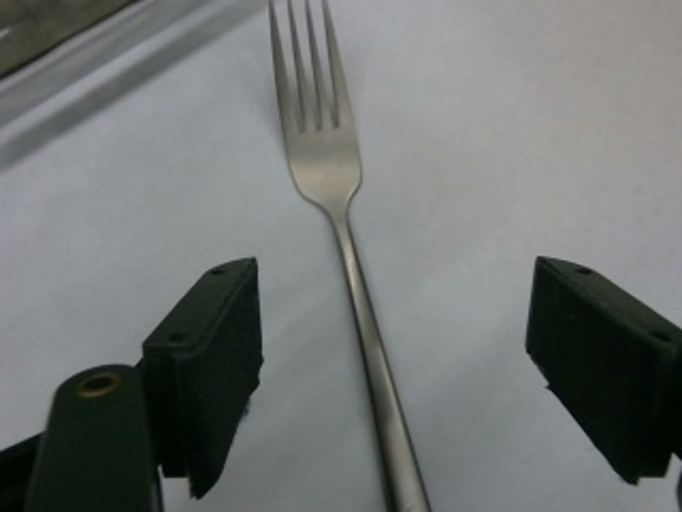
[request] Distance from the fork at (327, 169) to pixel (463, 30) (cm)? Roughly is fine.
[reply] 7 centimeters
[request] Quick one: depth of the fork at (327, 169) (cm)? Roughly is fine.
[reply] 15 centimeters
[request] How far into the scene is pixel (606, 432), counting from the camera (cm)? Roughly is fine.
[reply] 8 centimeters
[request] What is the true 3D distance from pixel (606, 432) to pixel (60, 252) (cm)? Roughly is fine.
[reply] 15 centimeters
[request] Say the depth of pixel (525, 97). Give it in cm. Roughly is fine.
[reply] 16 centimeters
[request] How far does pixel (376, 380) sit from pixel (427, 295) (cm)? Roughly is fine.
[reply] 3 centimeters
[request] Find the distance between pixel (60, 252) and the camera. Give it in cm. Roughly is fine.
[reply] 14 centimeters
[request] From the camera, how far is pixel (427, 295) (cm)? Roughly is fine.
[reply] 15 centimeters
